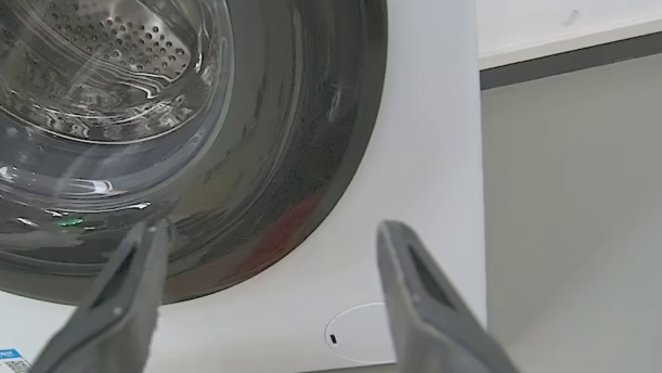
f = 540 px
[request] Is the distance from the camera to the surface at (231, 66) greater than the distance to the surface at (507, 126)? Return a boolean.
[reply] false
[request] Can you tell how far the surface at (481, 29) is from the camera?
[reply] From the look of it, the surface at (481, 29) is 102.5 centimeters from the camera.
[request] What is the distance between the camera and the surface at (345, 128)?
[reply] The distance between the camera and the surface at (345, 128) comes out to 37.0 centimeters.
